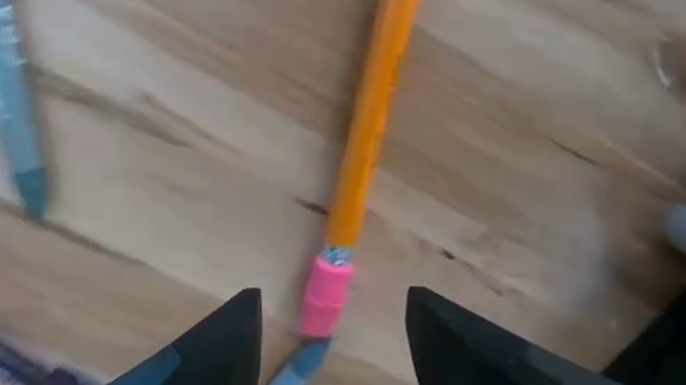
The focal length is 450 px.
If I drag the orange pencil at (369, 119) straight toward the grey crayon at (6, 84), which way does it move in the image, right or left? Answer: Left.
If the picture were reflected across its vertical centre line, is the orange pencil at (369, 119) then to the right or left of the grey crayon at (6, 84)? Answer: Left.
